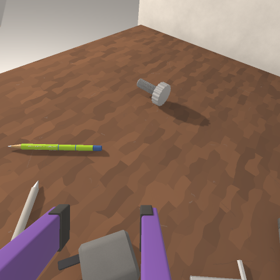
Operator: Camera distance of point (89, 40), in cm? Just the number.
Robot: 208.9
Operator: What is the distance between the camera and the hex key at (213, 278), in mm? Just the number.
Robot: 175
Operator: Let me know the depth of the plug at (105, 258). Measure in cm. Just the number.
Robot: 16.5
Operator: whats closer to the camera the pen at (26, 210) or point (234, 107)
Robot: pen at (26, 210)
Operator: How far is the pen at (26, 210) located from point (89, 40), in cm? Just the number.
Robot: 222.7
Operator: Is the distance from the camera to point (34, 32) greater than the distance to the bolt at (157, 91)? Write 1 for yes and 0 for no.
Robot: 1
